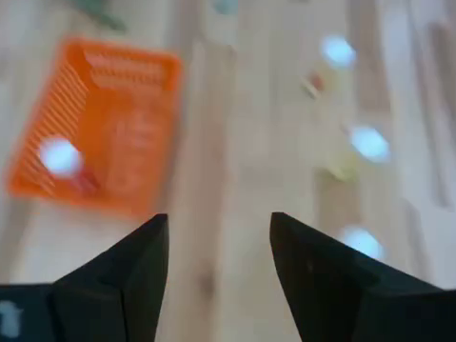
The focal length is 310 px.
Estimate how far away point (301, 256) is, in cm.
8.0
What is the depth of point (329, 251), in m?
0.073
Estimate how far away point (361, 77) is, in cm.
34.8
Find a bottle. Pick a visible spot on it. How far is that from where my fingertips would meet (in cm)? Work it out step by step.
Where the fingertips would meet: at (222, 227), depth ≈ 11.0 cm
Bottle: at (59, 156), depth ≈ 23.4 cm
Forward = object depth - fingertip depth = 23.4 - 11.0 = 12.4 cm
Right of the fingertips ≈ -11.3 cm
Down from the fingertips ≈ -3.2 cm
Distance = √(forward² + right² + down²) = √(12.4² + (-11.3)² + (-3.2)²) = 17.1 cm
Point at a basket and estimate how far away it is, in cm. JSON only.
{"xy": [111, 104], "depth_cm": 32.3}
